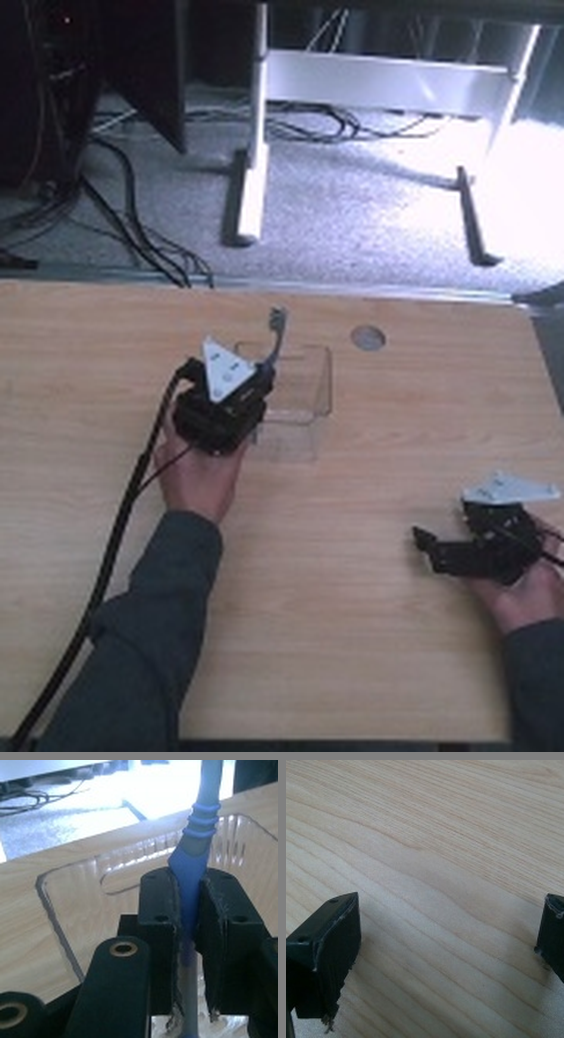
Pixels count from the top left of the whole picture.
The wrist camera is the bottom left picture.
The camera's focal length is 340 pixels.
Ranking the blue-handled utensil located at column 196, row 841 and the point at column 155, row 794 by distance from the camera, which comes out farther? Reply in plain English.

My answer is the point at column 155, row 794.

Quick one: depth of the point at column 97, row 975? Reply in plain English.

Somewhere near 65 millimetres.

What's the range from the camera to the point at column 186, row 853? Reply in plain English.

Roughly 98 millimetres.

